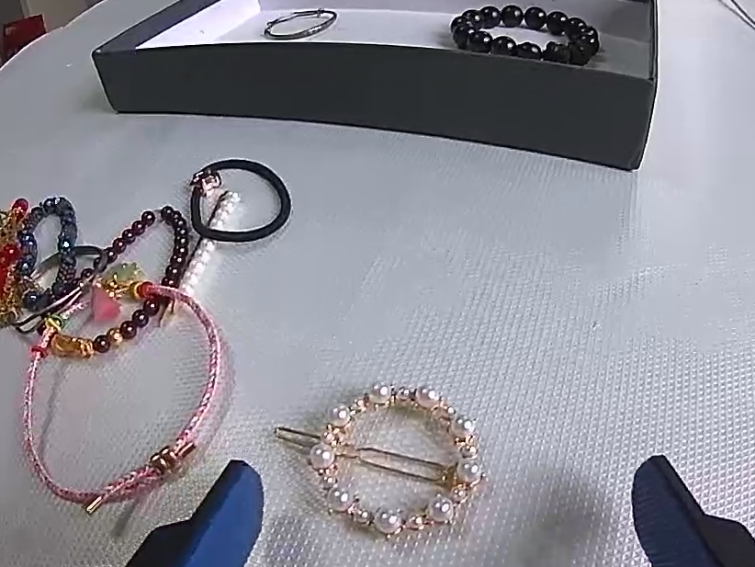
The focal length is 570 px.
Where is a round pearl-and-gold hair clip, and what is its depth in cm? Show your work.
Location: (329, 448)
Endpoints: (324, 492), (476, 427)
Apparent size = √((476 − 324)² + (492 − 427)²) = 165 px
True size ≈ 3.9 cm
Distance from the camera = focal length × true size / apparent size = 570 × 3.9 / 165 = 13.5 cm
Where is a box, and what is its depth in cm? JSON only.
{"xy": [385, 66], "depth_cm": 21.3}
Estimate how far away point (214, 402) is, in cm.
14.6
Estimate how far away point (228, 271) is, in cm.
18.1
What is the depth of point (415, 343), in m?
0.159
